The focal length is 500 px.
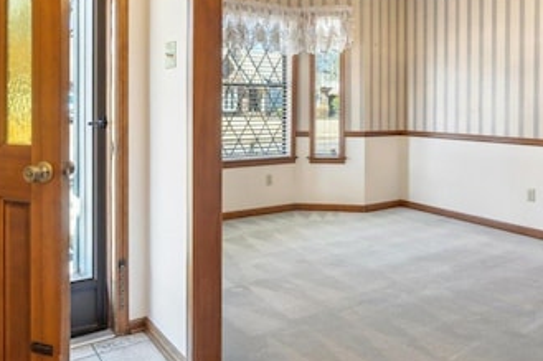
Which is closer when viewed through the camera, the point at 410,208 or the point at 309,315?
the point at 309,315

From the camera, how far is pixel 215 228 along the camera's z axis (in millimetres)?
2201

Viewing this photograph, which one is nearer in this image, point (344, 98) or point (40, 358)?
point (40, 358)

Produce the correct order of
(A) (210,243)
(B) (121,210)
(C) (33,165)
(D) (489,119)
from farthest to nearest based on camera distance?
(D) (489,119) > (B) (121,210) > (A) (210,243) > (C) (33,165)

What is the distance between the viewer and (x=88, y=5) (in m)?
2.56

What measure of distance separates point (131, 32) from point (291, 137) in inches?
128

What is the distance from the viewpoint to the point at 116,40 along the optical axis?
245cm

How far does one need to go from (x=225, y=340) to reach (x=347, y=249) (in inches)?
70.4

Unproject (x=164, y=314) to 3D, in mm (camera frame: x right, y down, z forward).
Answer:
(-513, 627, 2511)

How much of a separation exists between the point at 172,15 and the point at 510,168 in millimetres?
3772

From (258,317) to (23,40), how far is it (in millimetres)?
1928

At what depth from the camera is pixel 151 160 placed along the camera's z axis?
102 inches

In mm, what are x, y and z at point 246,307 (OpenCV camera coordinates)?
(-144, 738, 3091)

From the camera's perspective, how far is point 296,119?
5576 millimetres

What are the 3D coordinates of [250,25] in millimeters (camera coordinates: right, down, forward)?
(-222, -1617, 5008)

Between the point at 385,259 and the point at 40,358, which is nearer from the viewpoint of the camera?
the point at 40,358

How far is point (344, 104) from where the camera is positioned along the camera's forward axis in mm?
5492

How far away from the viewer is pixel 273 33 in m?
5.14

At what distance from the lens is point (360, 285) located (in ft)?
11.2

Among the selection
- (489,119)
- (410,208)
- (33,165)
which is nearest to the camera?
(33,165)

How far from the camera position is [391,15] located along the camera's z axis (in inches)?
218

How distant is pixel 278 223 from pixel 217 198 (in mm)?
2967

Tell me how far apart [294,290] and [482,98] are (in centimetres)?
296
